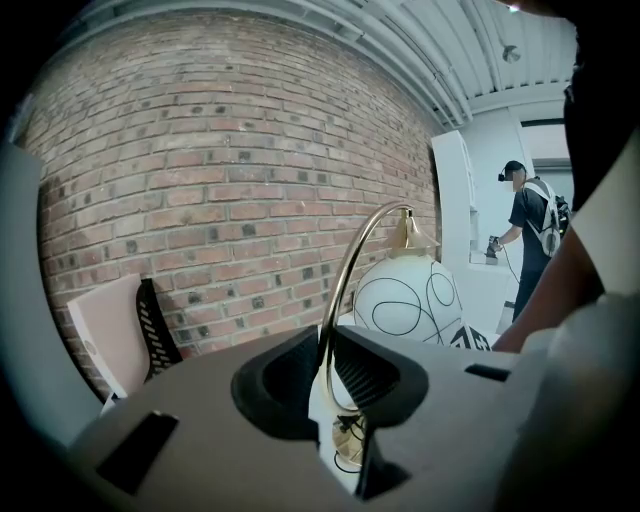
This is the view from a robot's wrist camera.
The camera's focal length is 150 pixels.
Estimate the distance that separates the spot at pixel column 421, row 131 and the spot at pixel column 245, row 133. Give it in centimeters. 145.9 cm
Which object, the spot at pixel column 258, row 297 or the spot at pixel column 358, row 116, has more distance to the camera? the spot at pixel column 358, row 116
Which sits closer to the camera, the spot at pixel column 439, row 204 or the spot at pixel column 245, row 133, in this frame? the spot at pixel column 245, row 133
